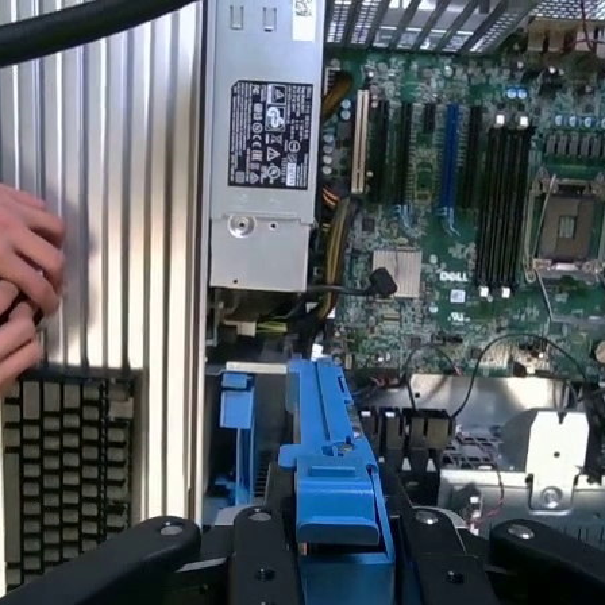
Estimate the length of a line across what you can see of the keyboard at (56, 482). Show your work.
Physical size ≈ 12.2 cm
Opposite edges: (4, 482), (130, 482)
Size in the image = 130 - 4 = 126 px
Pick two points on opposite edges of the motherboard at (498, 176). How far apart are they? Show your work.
Physical size ≈ 29.0 cm
Opposite edges: (494, 374), (502, 54)
Size in the image = √((502 - 494)² + (374 - 54)²) = 320 px
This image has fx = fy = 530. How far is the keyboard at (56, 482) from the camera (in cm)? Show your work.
Distance from the camera = focal length × physical size / size in the image = 530 × 12.2 / 126 = 51.3 cm
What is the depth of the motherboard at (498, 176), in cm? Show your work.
Distance from the camera = focal length × physical size / size in the image = 530 × 29.0 / 320 = 48.0 cm
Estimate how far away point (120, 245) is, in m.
0.507
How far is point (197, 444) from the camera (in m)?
0.355
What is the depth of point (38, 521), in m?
0.514
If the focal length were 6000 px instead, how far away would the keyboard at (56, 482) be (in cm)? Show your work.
Distance from the camera = focal length × physical size / size in the image = 6000 × 12.2 / 126 = 581.0 cm
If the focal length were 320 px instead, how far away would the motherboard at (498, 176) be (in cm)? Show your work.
Distance from the camera = focal length × physical size / size in the image = 320 × 29.0 / 320 = 29.0 cm
